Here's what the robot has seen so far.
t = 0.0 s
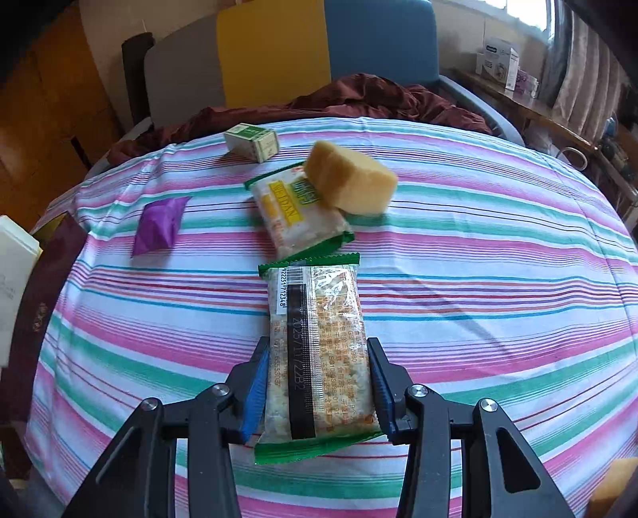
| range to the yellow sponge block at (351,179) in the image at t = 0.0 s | 15.2cm. |
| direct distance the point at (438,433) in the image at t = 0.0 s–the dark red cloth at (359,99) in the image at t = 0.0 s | 52.2cm. |
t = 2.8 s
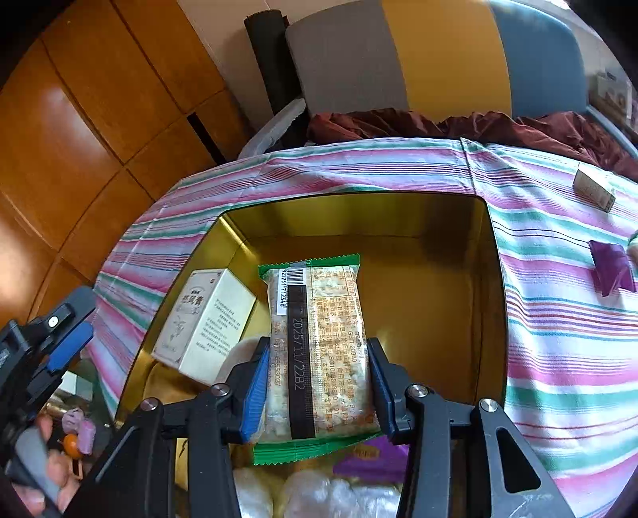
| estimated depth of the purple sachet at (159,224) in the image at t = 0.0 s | 16.6cm. |
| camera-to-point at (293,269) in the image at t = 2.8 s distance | 13.3cm. |
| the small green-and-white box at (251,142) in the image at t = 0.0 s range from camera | 22.7cm. |
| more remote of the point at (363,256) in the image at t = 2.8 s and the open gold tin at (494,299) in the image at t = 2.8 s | The point at (363,256) in the image at t = 2.8 s. |
